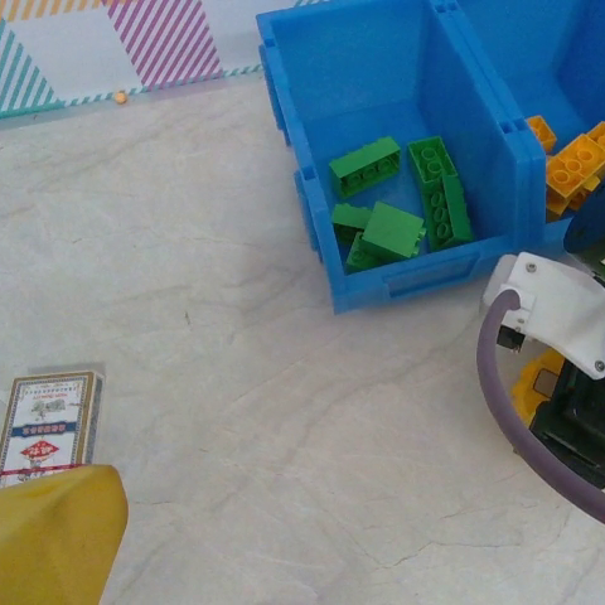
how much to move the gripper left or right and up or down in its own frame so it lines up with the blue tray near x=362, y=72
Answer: left 0.2 inches, up 2.6 inches
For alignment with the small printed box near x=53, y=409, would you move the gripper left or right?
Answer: left
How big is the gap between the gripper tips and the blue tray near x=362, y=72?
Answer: about 17.0 inches
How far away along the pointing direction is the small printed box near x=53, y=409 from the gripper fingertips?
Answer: about 8.6 inches
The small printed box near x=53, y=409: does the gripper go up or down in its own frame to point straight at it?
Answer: down
